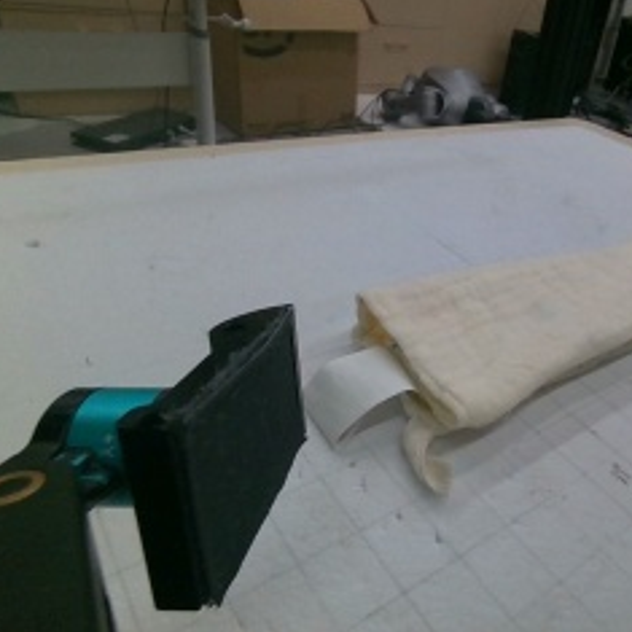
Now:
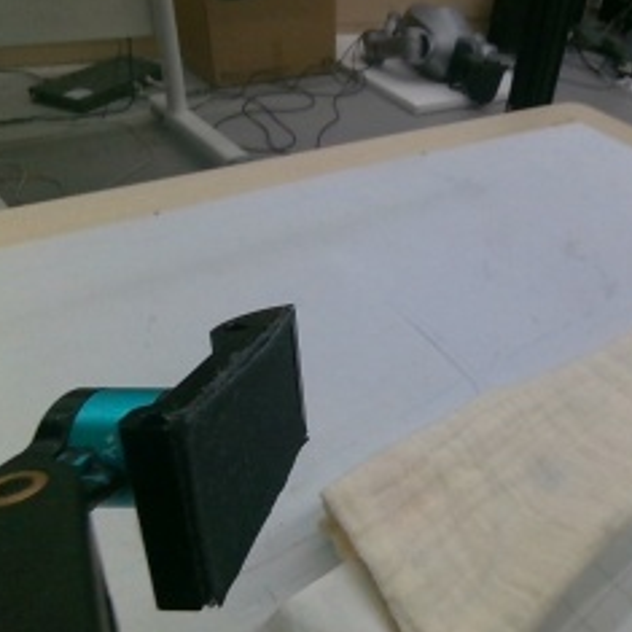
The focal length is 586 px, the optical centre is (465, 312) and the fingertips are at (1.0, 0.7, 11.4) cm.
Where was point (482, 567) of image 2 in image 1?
[487, 358]
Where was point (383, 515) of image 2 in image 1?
[406, 313]
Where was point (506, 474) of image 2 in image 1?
[508, 309]
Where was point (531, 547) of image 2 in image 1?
[527, 350]
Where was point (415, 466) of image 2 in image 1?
[432, 291]
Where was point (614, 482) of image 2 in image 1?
[598, 317]
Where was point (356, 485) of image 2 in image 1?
[385, 290]
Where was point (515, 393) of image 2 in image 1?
[517, 264]
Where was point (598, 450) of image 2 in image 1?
[585, 302]
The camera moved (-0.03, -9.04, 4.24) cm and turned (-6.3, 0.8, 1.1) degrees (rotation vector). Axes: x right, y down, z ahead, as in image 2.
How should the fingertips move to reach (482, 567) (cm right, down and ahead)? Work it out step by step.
In image 1: (487, 358)
Lens distortion: small
With the camera's turn undone = (487, 358) rotated by (6.3, -0.8, -1.1) degrees = (479, 293)
Shift in y = 293 − 567 = -274 px
Pixels from centre = 293 − 312 = -19 px
Depth = (focal length × move down − pixels from centre × move ahead) / shift = (586 × (-9.04) − (-19) × 4.24) / (-274) = (-5297.44 − (-80.56)) / (-274) = -5216.88 / (-274) = 19.0 cm
Right of the camera = (x − centre x) × depth / focal length = (482 − 465) × 19.0 / 586 = 0.6 cm
Down from the camera = (y − centre y) × depth / focal length = (567 − 312) × 19.0 / 586 = 8.3 cm
From the fingertips = (right, down, depth) − fingertips = (0.6, 8.3, 19.0) − (1.0, 0.7, 11.4) = (-0.4, 7.6, 7.6) cm
If I closed now, would that point be between the fingertips? no
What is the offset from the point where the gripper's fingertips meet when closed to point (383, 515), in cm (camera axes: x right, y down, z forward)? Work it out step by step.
In image 1: (406, 313)
Lens distortion: small
With the camera's turn undone = (406, 313) rotated by (6.3, -0.8, -1.1) degrees = (397, 249)
Shift in y = 249 − 515 = -266 px
Pixels from centre = 249 − 312 = -63 px
Depth = (focal length × move down − pixels from centre × move ahead) / shift = (586 × (-9.04) − (-63) × 4.24) / (-266) = (-5297.44 − (-267.12)) / (-266) = -5030.32 / (-266) = 18.9 cm
Right of the camera = (x − centre x) × depth / focal length = (383 − 465) × 18.9 / 586 = -2.6 cm
Down from the camera = (y − centre y) × depth / focal length = (515 − 312) × 18.9 / 586 = 6.5 cm
From the fingertips = (right, down, depth) − fingertips = (-2.6, 6.5, 18.9) − (1.0, 0.7, 11.4) = (-3.6, 5.8, 7.5) cm
If I closed now, would that point be between the fingertips? no
